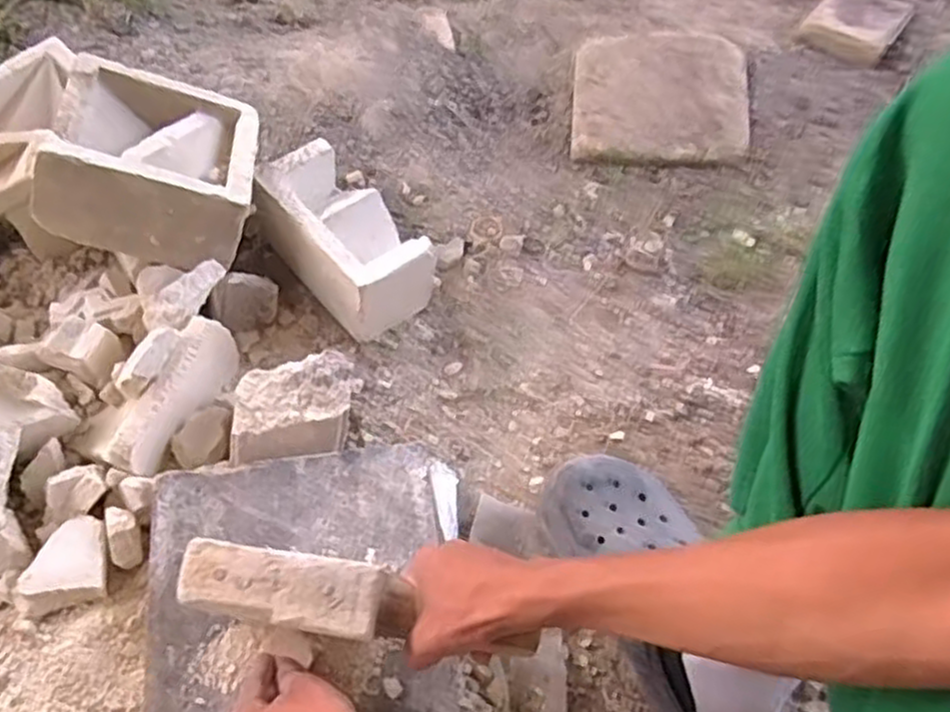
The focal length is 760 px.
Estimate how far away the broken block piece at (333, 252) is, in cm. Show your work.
Edges: (273, 161), (414, 317)
True size ≈ 23.1 cm
Size in the image = √((414 - 273)² + (317 - 161)²) = 210 px
Distance from the camera = focal length · true size / size in the image = 760 · 23.1 / 210 = 83.6 cm
